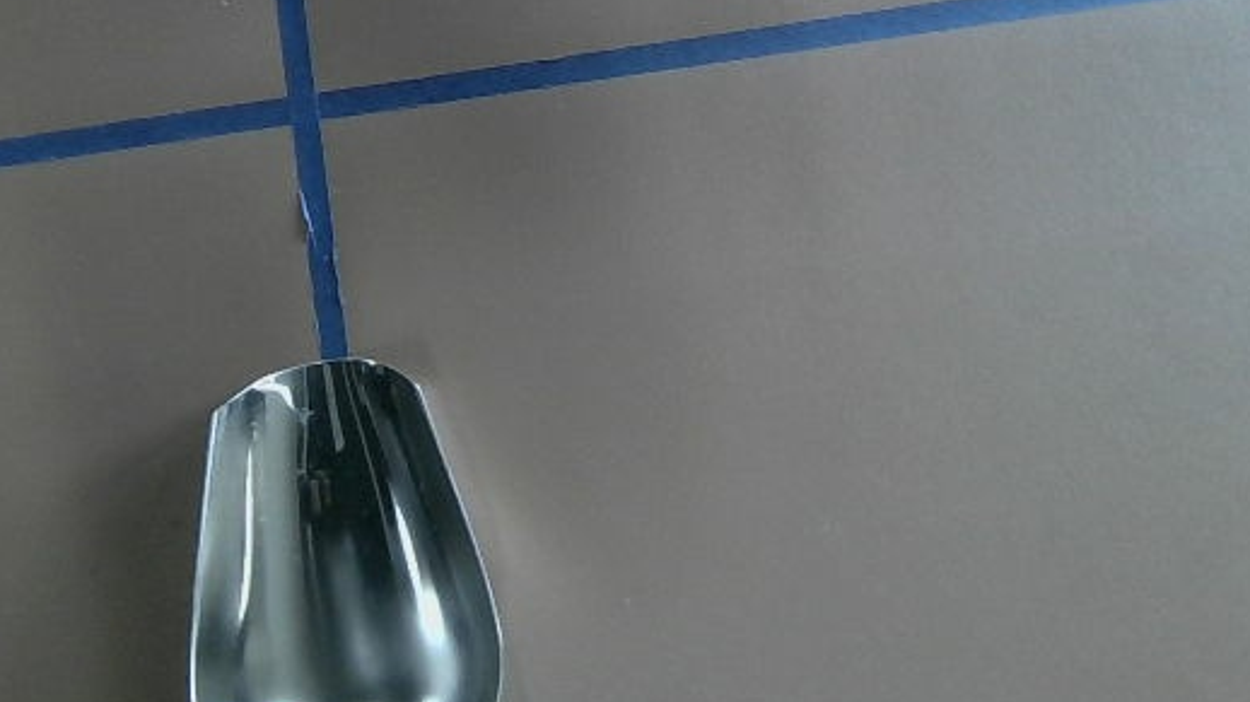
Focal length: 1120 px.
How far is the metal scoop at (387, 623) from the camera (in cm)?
35.3
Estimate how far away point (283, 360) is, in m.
0.390
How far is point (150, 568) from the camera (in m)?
0.388
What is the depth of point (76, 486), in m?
0.390
